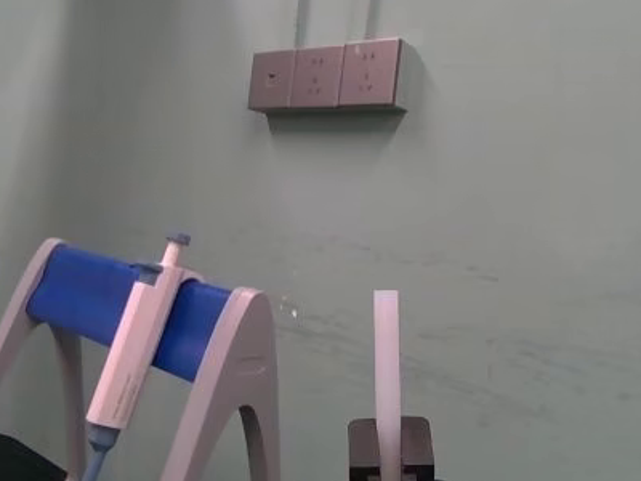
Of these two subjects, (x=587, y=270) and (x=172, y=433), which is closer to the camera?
(x=587, y=270)

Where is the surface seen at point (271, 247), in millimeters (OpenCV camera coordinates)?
(-72, 10, 951)

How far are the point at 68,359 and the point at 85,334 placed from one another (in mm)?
124

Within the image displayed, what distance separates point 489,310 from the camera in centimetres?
72.3

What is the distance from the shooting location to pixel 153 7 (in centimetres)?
119.7

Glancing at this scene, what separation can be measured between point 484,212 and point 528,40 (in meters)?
0.207

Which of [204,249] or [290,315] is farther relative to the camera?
[204,249]

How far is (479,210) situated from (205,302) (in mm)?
391

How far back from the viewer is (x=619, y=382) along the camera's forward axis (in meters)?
0.629

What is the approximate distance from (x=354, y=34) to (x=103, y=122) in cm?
62.3

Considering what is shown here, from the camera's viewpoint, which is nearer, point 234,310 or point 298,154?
point 234,310

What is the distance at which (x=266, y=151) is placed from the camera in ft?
3.184

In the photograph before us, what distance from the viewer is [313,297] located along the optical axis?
0.893 meters

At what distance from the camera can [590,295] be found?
0.652 m

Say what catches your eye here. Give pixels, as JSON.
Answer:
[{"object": "stirring rod", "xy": [385, 377]}]

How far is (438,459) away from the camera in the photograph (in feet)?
2.468

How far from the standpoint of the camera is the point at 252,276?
97.1 centimetres

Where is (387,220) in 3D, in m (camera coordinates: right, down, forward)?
(0.088, -0.026, 0.822)
